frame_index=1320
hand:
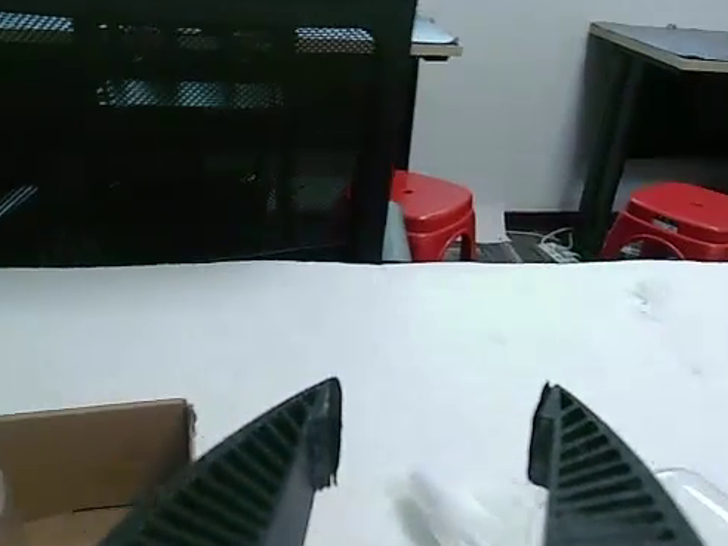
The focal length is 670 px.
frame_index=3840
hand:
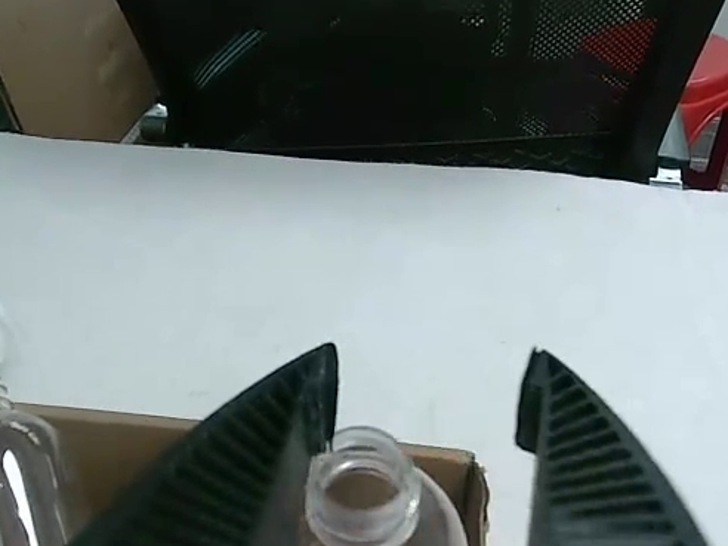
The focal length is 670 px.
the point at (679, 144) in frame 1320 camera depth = 213.1 cm.
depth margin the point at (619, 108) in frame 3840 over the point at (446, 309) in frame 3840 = 23.5 cm.
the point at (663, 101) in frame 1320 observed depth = 204.7 cm.
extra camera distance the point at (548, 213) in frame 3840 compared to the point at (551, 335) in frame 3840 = 8.5 cm.
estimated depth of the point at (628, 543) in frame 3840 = 8.1 cm.
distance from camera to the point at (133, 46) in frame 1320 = 58.0 cm.
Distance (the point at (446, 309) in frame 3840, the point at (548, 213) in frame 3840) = 11.3 cm.
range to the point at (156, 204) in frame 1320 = 67.5 cm.
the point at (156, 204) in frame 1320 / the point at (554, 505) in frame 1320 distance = 63.7 cm.
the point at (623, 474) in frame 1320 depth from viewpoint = 9.6 cm.
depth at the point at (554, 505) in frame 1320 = 9.1 cm.
